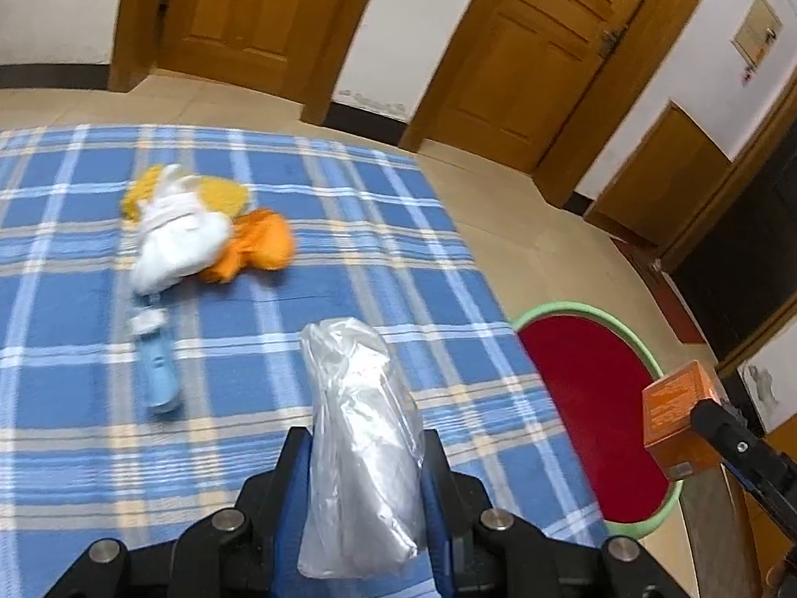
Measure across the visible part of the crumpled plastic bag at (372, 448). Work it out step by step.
Real size ≈ 2.9 cm
Endpoints: (312, 448), (422, 449)
Size in pixels = sqrt((422 - 312)^2 + (449 - 448)^2) = 110 px
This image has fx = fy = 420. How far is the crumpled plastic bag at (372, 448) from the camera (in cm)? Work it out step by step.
Distance from the camera = focal length * real size / size in pixels = 420 * 2.9 / 110 = 11.1 cm
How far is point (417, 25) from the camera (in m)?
1.310
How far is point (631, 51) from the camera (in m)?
1.421
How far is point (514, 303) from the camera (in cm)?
133.7
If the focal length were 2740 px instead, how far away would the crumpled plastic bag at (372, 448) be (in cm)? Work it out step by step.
Distance from the camera = focal length * real size / size in pixels = 2740 * 2.9 / 110 = 72.2 cm
